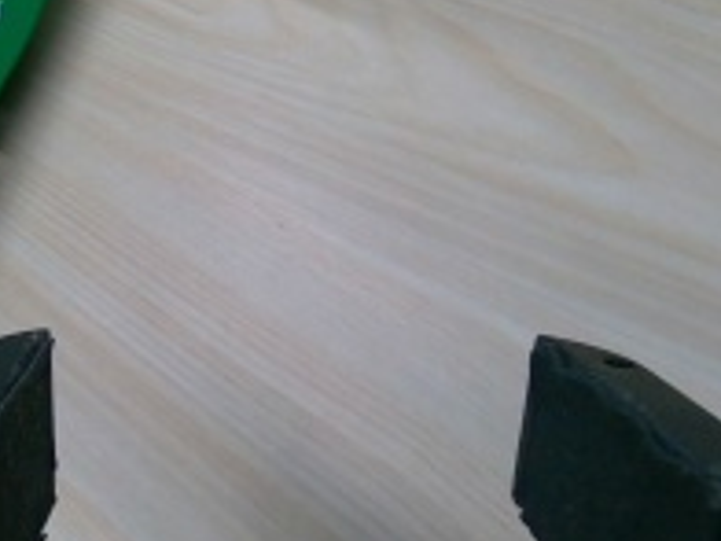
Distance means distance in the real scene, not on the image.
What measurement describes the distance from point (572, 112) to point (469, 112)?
0.023 meters

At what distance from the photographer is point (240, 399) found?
171 millimetres

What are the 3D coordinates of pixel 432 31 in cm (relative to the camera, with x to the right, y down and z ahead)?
(1.7, -6.2, 22.1)

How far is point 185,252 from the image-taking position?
193mm

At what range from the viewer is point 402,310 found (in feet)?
0.585

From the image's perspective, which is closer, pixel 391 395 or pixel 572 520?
pixel 572 520

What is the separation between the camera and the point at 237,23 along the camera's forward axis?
0.233m

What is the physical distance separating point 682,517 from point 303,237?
128mm

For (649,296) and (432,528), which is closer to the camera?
(432,528)

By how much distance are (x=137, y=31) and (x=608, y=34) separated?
0.423ft

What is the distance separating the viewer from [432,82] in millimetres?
212

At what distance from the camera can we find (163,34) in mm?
236

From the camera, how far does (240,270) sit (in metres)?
0.189

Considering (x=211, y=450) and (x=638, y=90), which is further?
(x=638, y=90)

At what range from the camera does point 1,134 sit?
223 millimetres

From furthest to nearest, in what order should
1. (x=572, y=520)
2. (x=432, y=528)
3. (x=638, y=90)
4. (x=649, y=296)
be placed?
(x=638, y=90), (x=649, y=296), (x=432, y=528), (x=572, y=520)

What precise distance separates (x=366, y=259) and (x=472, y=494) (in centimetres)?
5.8

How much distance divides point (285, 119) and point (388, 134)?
2.8 centimetres

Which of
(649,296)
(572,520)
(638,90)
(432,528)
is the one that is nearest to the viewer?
(572,520)

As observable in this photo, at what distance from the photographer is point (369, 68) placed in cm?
21.7

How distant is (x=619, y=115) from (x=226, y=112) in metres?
0.096

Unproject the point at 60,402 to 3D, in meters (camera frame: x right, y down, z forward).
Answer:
(-0.069, 0.030, 0.175)

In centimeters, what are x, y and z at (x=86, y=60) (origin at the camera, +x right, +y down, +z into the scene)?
(-8.2, -6.3, 23.5)
